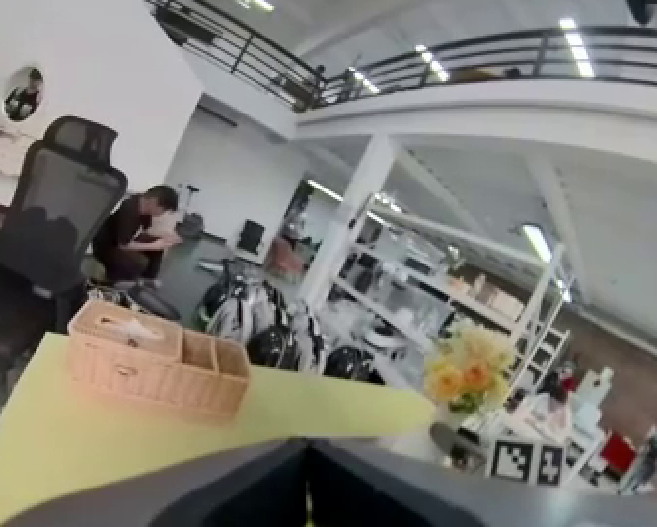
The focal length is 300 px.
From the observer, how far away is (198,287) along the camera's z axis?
332.0 centimetres

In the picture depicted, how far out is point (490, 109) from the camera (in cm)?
222.5

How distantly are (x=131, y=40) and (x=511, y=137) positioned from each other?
3.474 m

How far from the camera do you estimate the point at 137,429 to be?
36.1 cm

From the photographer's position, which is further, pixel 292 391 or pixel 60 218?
pixel 60 218

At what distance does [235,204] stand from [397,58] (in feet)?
12.931

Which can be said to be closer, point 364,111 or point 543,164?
point 543,164

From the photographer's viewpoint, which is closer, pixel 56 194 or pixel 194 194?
pixel 56 194

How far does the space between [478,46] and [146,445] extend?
418.6cm

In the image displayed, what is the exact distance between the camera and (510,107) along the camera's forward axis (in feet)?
6.842

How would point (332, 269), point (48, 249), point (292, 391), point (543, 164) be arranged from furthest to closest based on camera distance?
point (332, 269) → point (543, 164) → point (48, 249) → point (292, 391)

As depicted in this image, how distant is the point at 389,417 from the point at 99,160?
146.0cm

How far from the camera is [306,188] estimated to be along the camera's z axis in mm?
6359

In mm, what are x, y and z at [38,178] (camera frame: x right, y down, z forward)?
(-1215, -402, 930)

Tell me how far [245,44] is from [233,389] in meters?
5.583

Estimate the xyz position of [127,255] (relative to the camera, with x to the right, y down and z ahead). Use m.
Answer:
(-1.549, -0.092, 2.020)

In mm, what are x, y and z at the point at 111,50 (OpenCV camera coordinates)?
(-2017, -2136, 2161)

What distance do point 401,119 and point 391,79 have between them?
1328 millimetres

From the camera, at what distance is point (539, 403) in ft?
8.697

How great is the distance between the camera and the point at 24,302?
81.3 centimetres

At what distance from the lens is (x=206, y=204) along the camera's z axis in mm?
5645

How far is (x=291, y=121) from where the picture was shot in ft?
16.401

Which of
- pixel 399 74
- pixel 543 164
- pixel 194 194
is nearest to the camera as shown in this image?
pixel 543 164
